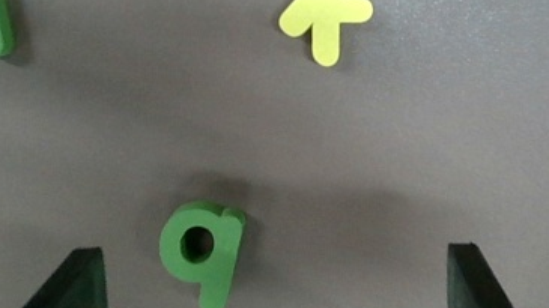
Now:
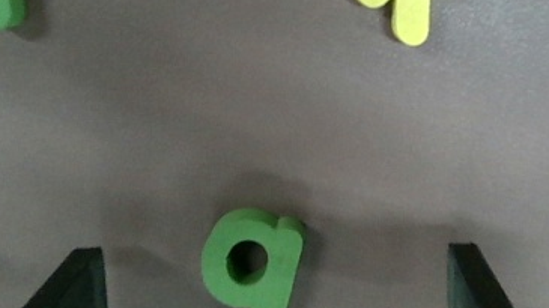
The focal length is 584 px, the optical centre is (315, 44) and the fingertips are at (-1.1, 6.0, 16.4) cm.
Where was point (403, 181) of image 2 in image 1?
[326, 173]
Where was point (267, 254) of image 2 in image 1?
[213, 238]
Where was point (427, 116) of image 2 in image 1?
[343, 123]
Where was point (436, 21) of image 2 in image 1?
[348, 46]
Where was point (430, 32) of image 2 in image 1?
[341, 55]
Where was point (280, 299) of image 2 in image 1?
[225, 275]
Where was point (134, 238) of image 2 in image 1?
[104, 225]
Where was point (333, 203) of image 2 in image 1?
[268, 194]
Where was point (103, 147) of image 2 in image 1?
[79, 153]
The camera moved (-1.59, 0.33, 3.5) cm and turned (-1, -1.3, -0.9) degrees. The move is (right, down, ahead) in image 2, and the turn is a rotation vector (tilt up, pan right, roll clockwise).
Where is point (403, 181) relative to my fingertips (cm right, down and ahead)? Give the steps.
Same point in image 1: (326, 173)
Lens distortion: small
Without the rotation = (326, 173) rotated by (1, 1.3, 0.9) degrees = (337, 163)
Parallax in x = 337 - 403 = -66 px
Pixels from centre = 337 - 315 = 22 px
Depth = (focal length × move right - pixels from centre × move ahead) / parallax = (584 × (-1.59) - 22 × 3.5) / (-66) = (-928.56 - 77) / (-66) = -1005.56 / (-66) = 15.2 cm
Right of the camera = (x - centre x) × depth / focal length = (403 - 315) × 15.2 / 584 = 2.3 cm
Down from the camera = (y - centre y) × depth / focal length = (181 - 44) × 15.2 / 584 = 3.6 cm
Offset = (right, down, depth) - fingertips = (2.3, 3.6, 15.2) - (-1.1, 6.0, 16.4) = (3.4, -2.4, -1.2) cm
Between the fingers? no
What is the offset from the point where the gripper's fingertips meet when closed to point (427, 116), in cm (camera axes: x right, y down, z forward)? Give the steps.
Same point in image 1: (343, 123)
Lens distortion: small
Without the rotation = (343, 123) rotated by (1, 1.3, 0.9) degrees = (355, 113)
Parallax in x = 355 - 427 = -72 px
Pixels from centre = 355 - 315 = 40 px
Depth = (focal length × move right - pixels from centre × move ahead) / parallax = (584 × (-1.59) - 40 × 3.5) / (-72) = (-928.56 - 140) / (-72) = -1068.56 / (-72) = 14.8 cm
Right of the camera = (x - centre x) × depth / focal length = (427 - 315) × 14.8 / 584 = 2.8 cm
Down from the camera = (y - centre y) × depth / focal length = (116 - 44) × 14.8 / 584 = 1.8 cm
Offset = (right, down, depth) - fingertips = (2.8, 1.8, 14.8) - (-1.1, 6.0, 16.4) = (3.9, -4.2, -1.6) cm
Between the fingers? no
